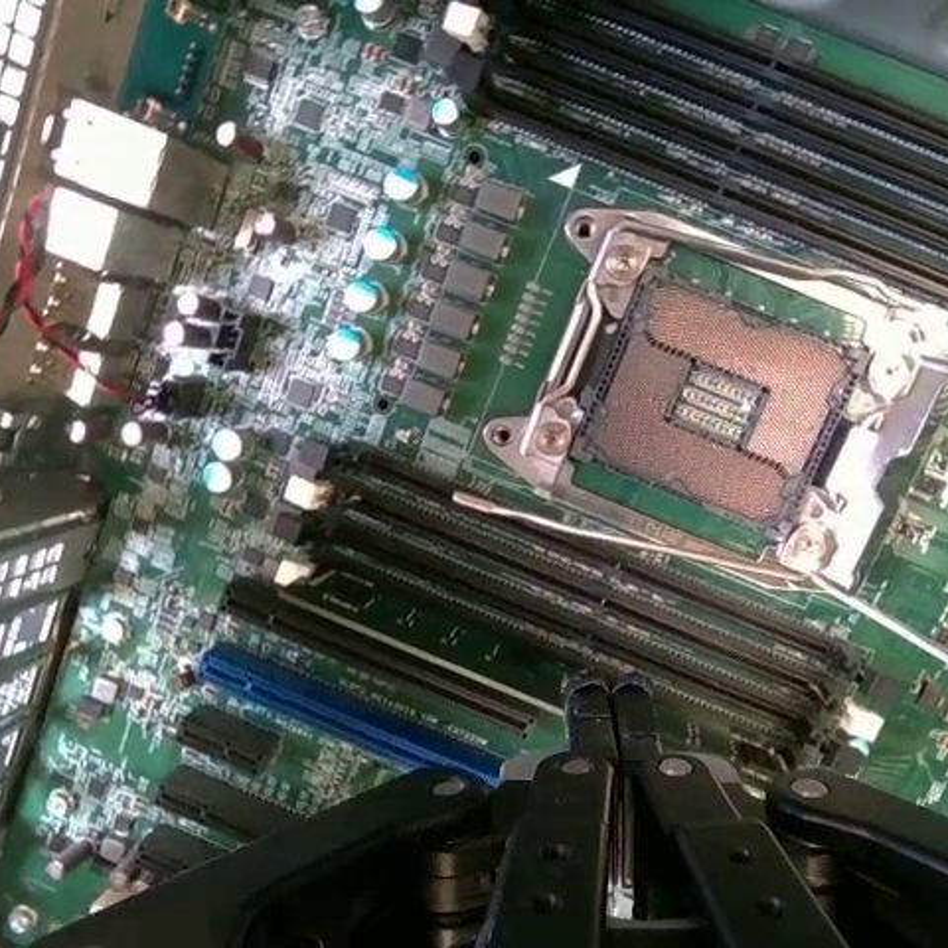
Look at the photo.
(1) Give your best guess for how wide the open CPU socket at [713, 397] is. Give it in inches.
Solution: about 2.4 in
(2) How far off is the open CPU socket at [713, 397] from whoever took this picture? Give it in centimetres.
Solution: about 19.5 cm
